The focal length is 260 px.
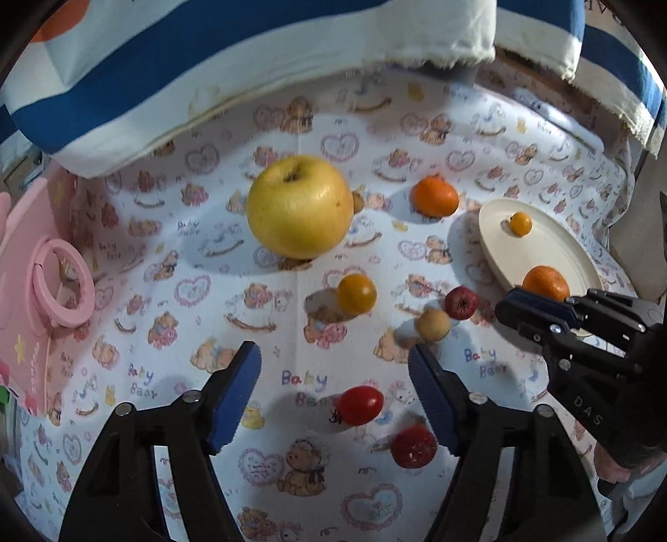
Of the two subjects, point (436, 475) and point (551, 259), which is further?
point (551, 259)

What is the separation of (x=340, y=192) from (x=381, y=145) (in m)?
0.083

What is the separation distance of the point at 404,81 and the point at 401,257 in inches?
6.43

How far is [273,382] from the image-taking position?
0.154m

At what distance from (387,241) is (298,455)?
192mm

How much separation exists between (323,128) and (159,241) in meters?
0.215

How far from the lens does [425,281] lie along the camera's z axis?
0.207 meters

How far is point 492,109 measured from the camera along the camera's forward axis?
0.177 metres

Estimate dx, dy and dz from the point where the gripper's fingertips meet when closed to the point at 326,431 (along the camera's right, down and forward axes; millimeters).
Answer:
(-3, 58, 5)

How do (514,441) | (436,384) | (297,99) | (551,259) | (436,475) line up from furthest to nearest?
(551,259)
(297,99)
(436,475)
(436,384)
(514,441)

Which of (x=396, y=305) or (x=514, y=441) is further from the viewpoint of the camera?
(x=396, y=305)

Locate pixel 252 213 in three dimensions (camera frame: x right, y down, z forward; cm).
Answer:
(-5.8, -4.7, 17.6)

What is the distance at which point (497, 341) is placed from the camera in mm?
171

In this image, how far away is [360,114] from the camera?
0.625 feet

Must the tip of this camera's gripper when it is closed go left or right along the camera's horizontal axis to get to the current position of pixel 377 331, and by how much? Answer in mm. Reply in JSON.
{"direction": "right", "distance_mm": 33}

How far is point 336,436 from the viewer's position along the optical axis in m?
0.133

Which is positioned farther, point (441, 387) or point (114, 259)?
point (114, 259)

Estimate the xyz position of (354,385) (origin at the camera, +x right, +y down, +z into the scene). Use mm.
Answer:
(14, 69, 154)

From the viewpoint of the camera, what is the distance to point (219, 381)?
3.19 inches

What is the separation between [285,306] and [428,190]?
0.176 metres

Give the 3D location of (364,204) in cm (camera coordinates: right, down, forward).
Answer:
(3.5, -8.0, 26.6)

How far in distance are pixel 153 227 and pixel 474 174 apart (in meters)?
0.378

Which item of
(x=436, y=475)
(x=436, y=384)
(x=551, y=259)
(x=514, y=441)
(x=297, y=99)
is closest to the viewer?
(x=514, y=441)

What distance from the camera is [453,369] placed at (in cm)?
15.9

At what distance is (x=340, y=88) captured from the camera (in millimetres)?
170

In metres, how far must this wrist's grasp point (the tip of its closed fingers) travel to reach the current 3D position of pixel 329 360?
0.040

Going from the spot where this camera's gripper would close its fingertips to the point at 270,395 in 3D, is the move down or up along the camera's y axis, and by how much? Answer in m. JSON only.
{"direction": "down", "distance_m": 0.040}
